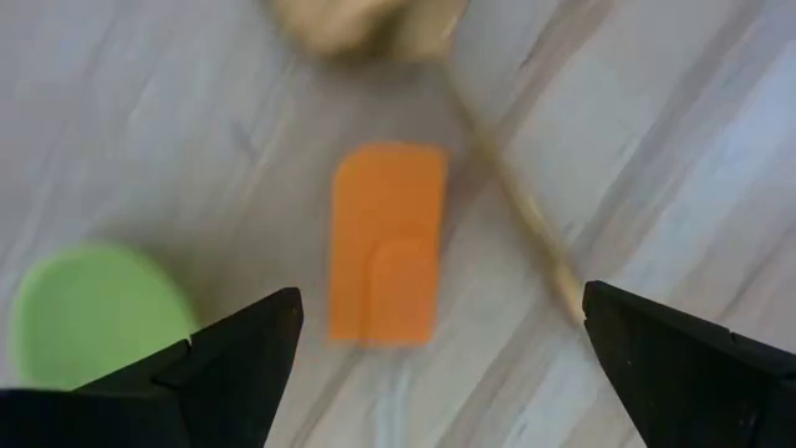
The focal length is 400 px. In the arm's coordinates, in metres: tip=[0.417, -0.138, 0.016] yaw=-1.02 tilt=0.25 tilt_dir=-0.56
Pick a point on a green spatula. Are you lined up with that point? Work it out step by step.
Green spatula: pixel (93, 312)
Going straight down, the gripper lands at: (426, 282)
Gap right in the picture: about -0.089 m
Gap up in the picture: about -0.001 m
Picture right, in the arm's axes = (cos(yaw), sin(yaw)) = (cos(-1.02), sin(-1.02)) = (0.523, -0.852)
Picture up, in the arm's axes = (-sin(yaw), cos(yaw)) = (0.852, 0.523)
Move = gap right * picture right + gap up * picture up = -0.089 * (0.523, -0.852) + (-0.001) * (0.852, 0.523) = (-0.047, 0.075) m
Target = tip + move = (0.417, -0.138) + (-0.047, 0.075) = (0.370, -0.063) m
Length of the move = sqrt((-0.047)^2 + 0.075^2) = 0.089 m
Lined up (within 0.02 m)? 0.089 >= 0.02, so no
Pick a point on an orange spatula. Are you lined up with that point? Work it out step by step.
Orange spatula: pixel (388, 242)
Going straight down, the gripper lands at: (426, 282)
Gap right in the picture: about -0.010 m
Gap up in the picture: about 0.013 m
Picture right, in the arm's axes = (cos(yaw), sin(yaw)) = (cos(-1.02), sin(-1.02)) = (0.523, -0.852)
Picture up, in the arm's axes = (-sin(yaw), cos(yaw)) = (0.852, 0.523)
Move = gap right * picture right + gap up * picture up = -0.010 * (0.523, -0.852) + 0.013 * (0.852, 0.523) = (0.006, 0.015) m
Target = tip + move = (0.417, -0.138) + (0.006, 0.015) = (0.423, -0.123) m
Length of the move = sqrt(0.006^2 + 0.015^2) = 0.016 m
Lined up (within 0.02 m)? 0.016 < 0.02, so yes
